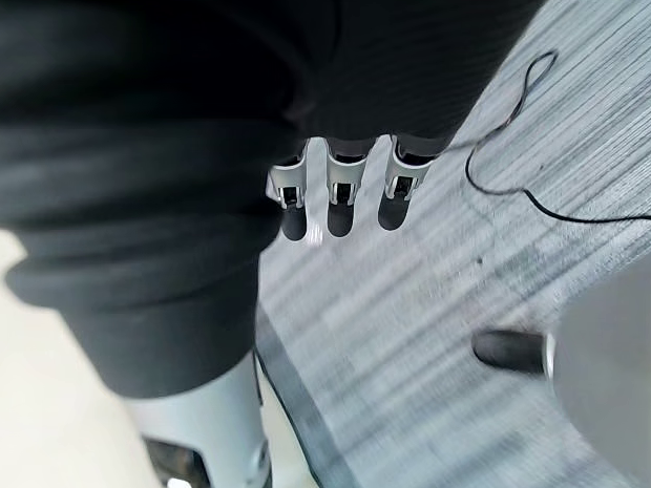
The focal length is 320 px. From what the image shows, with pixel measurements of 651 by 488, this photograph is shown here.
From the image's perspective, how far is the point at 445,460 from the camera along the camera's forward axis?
0.538 m

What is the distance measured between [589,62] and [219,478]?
2.627ft

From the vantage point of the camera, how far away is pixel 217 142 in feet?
0.169

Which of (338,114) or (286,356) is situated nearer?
(338,114)

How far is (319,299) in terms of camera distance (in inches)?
27.62

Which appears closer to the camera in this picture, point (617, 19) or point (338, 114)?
point (338, 114)

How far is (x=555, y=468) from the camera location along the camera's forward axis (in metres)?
0.473

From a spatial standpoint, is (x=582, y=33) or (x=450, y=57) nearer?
(x=450, y=57)

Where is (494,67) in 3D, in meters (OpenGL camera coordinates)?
(0.038, 0.040, -0.075)

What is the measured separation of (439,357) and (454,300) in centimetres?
10.8

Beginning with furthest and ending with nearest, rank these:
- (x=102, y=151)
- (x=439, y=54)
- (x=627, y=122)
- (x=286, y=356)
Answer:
(x=286, y=356) → (x=627, y=122) → (x=439, y=54) → (x=102, y=151)

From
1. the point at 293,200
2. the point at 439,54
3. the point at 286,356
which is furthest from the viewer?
the point at 286,356

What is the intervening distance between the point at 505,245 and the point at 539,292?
9.5 centimetres

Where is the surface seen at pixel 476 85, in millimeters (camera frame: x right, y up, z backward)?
(36, 37, -78)

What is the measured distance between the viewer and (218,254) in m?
0.059

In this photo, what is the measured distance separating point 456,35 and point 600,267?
0.605 metres

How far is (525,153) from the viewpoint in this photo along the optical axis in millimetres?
593

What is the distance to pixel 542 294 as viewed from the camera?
0.533 metres

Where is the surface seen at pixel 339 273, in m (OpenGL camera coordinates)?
(0.032, -0.066, -0.696)

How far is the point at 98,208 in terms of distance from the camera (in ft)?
0.152

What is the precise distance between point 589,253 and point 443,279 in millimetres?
224

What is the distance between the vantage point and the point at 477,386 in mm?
545

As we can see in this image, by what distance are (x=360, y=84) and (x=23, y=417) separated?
0.557 m
